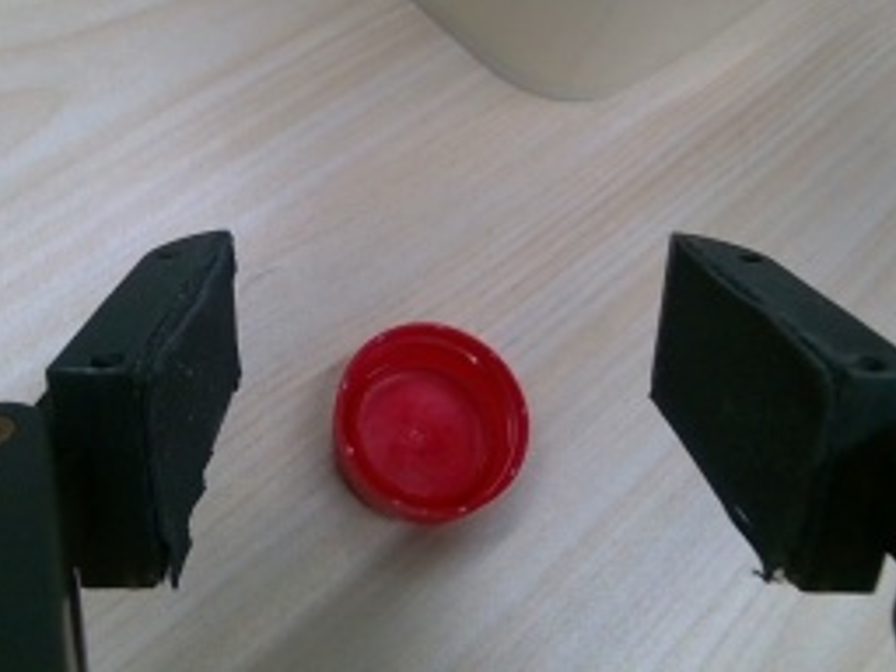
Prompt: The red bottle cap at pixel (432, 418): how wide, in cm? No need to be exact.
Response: 3 cm.

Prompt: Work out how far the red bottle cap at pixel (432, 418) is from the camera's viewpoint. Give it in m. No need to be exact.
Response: 0.13 m.

